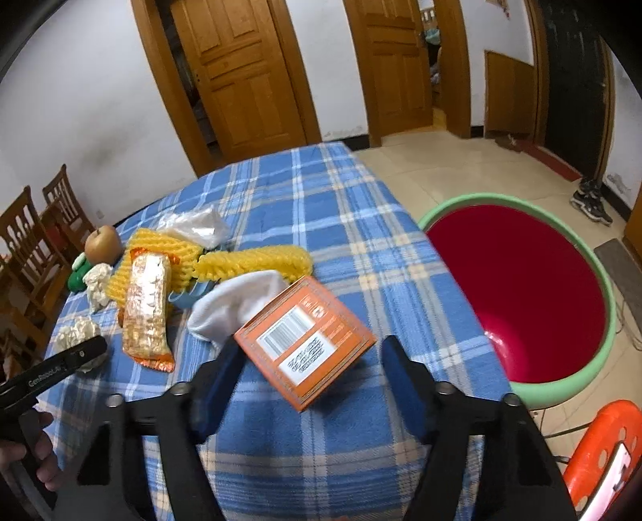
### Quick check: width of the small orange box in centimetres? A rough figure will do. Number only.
4

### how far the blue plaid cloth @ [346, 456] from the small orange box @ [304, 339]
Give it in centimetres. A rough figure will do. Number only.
7

